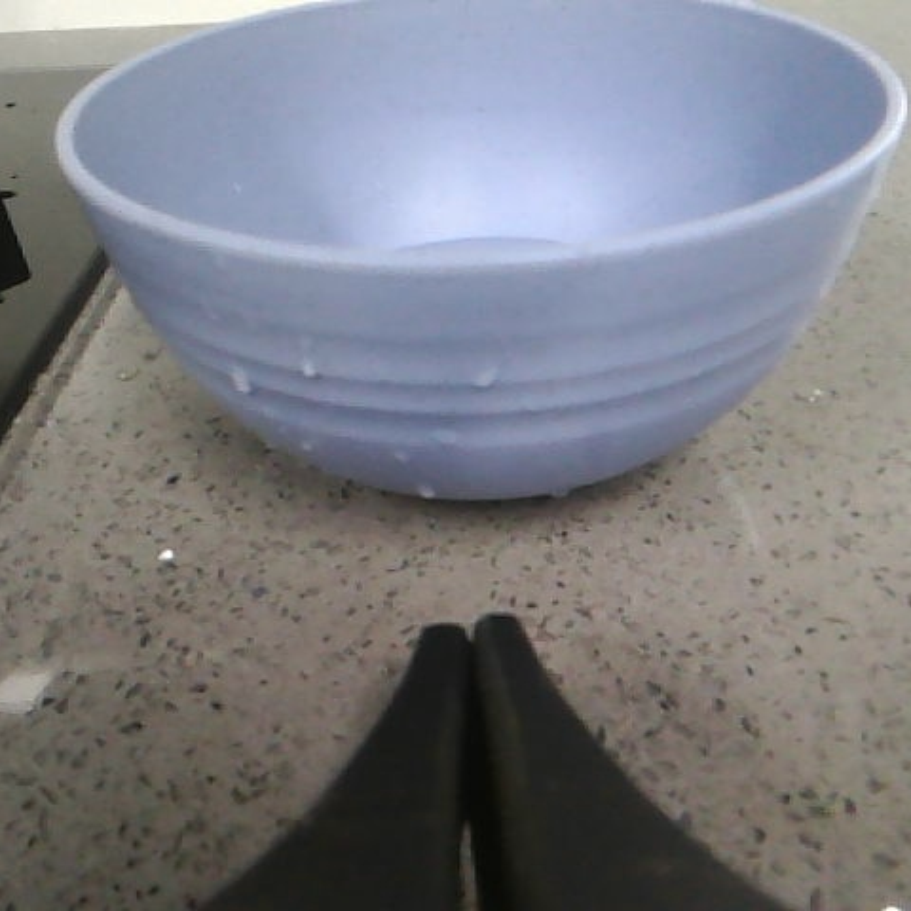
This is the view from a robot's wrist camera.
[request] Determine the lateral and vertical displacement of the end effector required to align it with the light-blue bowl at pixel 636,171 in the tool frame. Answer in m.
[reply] The gripper should go 0.041 metres to the right and 0.051 metres up.
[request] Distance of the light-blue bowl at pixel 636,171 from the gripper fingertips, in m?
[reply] Looks like 0.155 metres.
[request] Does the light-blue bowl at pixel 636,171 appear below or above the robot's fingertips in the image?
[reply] In the image, the light-blue bowl at pixel 636,171 is above the robot's fingertips.
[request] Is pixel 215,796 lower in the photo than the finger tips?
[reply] Yes.
